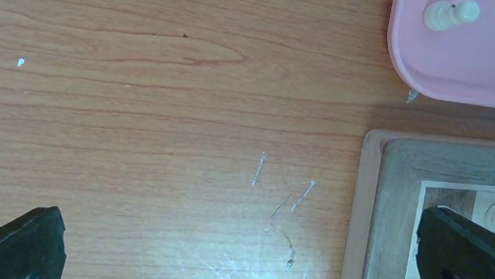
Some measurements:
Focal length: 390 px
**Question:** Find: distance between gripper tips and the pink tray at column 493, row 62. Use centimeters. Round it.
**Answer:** Approximately 20 centimetres

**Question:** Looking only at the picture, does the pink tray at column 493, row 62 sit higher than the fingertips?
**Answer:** Yes

